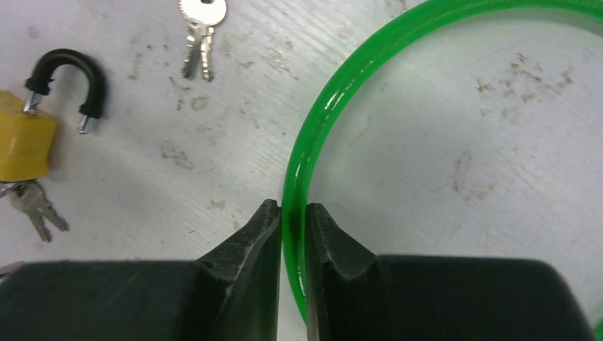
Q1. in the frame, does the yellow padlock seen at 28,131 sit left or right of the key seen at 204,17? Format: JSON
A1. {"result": "left"}

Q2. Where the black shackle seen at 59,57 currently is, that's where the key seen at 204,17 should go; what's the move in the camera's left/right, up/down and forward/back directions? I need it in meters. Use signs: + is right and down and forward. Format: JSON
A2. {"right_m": -0.076, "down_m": 0.017, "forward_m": 0.006}

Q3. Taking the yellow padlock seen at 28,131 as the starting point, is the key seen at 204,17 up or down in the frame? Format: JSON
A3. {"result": "up"}

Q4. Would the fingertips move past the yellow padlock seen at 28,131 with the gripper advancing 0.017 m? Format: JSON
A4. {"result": false}

